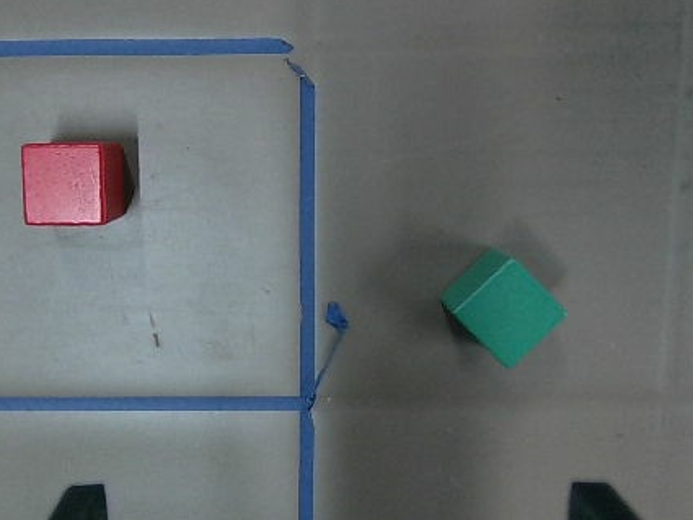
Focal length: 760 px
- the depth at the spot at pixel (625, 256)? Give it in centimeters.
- 51.0 centimeters
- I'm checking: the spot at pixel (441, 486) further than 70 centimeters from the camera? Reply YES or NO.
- NO
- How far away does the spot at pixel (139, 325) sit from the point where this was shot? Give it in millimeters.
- 498 millimeters
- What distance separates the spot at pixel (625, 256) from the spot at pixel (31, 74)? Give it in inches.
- 15.8 inches
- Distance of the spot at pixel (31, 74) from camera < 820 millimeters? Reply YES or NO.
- YES
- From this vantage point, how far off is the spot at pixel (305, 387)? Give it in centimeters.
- 51.1 centimeters
